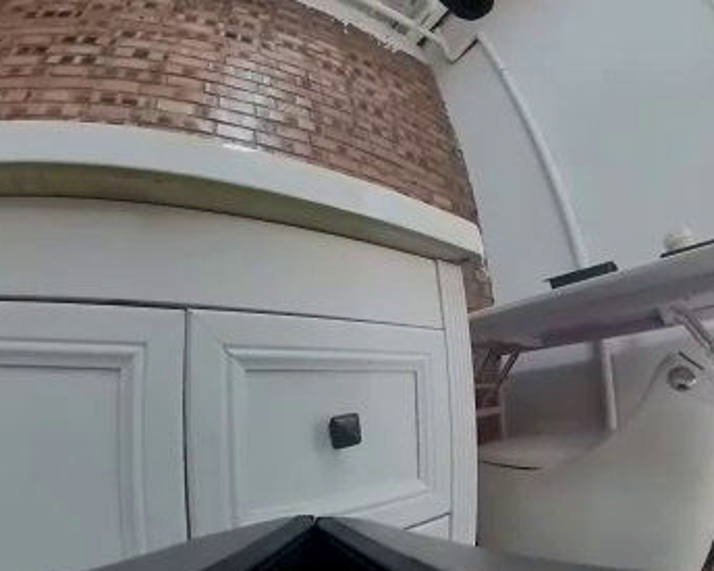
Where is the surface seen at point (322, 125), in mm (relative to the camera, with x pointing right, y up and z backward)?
(-116, 623, -1197)

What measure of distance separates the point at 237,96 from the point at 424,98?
45.14 inches

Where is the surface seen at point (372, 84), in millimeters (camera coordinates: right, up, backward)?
(101, 1012, -1523)

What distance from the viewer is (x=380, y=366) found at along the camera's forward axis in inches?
12.79

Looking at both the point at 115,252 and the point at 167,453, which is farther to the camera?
the point at 115,252

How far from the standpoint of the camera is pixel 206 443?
0.205 metres

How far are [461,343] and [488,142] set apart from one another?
5.086ft

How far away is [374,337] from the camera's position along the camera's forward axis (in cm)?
33.1

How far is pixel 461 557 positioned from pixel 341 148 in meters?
1.296

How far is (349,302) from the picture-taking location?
332 mm

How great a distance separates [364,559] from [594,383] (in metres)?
1.292

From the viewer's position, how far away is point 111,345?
0.633 ft

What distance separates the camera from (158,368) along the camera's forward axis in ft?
0.678

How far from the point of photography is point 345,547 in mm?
71

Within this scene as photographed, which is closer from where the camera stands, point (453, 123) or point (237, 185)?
point (237, 185)

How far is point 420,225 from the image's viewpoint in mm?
376

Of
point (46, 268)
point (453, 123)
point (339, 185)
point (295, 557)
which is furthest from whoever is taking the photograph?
point (453, 123)

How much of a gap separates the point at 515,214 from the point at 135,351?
1.579 meters

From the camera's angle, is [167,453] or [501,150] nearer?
[167,453]

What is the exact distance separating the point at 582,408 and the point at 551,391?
0.133m

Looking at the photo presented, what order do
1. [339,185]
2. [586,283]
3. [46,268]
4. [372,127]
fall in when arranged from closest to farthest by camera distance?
[46,268] < [339,185] < [586,283] < [372,127]

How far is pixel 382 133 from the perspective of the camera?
139.9 centimetres

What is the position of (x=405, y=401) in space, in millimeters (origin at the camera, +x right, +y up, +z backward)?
(57, -126, -331)
